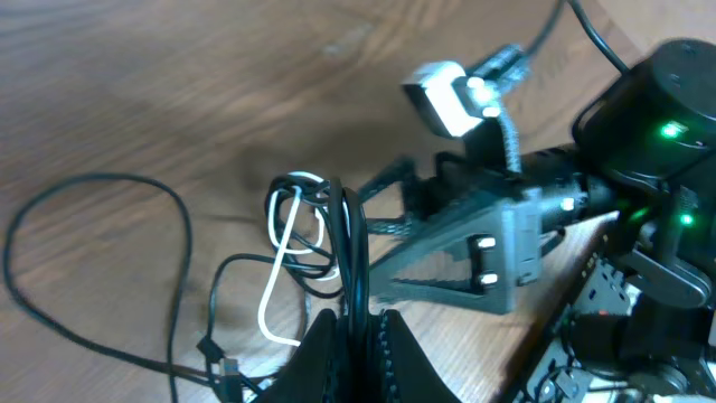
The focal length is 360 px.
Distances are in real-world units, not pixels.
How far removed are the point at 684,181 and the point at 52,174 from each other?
1.502 feet

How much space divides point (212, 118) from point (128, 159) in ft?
0.288

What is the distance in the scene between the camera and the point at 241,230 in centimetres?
35.7

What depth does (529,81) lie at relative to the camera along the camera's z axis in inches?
21.94

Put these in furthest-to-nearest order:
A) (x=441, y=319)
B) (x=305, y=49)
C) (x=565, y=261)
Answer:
(x=565, y=261) > (x=305, y=49) > (x=441, y=319)

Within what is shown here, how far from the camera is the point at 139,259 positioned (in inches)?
12.64

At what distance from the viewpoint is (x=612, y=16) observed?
68.4 cm

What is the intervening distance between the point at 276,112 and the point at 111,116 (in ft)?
0.517

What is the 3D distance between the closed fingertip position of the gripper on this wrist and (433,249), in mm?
89

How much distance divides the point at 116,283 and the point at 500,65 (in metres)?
0.342

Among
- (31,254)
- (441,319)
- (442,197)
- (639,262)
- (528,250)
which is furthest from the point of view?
(441,319)

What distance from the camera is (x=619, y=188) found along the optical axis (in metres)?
0.212

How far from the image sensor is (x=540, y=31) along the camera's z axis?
0.598 metres

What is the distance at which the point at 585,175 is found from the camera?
0.713 feet

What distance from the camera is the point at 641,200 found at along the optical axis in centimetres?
20.8

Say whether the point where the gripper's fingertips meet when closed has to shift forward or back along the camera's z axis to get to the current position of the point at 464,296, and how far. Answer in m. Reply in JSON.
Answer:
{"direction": "forward", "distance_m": 0.091}

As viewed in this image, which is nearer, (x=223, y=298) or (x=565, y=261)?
(x=223, y=298)

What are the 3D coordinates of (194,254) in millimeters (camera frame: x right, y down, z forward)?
(-155, 49, 337)

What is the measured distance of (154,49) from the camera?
37.4cm

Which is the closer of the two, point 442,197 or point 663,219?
point 663,219

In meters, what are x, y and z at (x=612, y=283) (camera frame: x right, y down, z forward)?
(0.327, 0.106, 0.467)

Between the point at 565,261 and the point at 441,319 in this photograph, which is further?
the point at 565,261

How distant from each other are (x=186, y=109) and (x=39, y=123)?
122 mm

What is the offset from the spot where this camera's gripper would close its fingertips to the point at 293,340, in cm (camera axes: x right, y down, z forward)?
(-6.3, 9.9, 25.2)

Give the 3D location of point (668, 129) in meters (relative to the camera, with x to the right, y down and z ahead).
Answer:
(0.146, -0.034, 0.171)

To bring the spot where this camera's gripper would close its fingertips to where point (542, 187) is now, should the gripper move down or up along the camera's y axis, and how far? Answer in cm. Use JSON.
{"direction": "up", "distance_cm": 4.2}

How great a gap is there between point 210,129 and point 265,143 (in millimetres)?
56
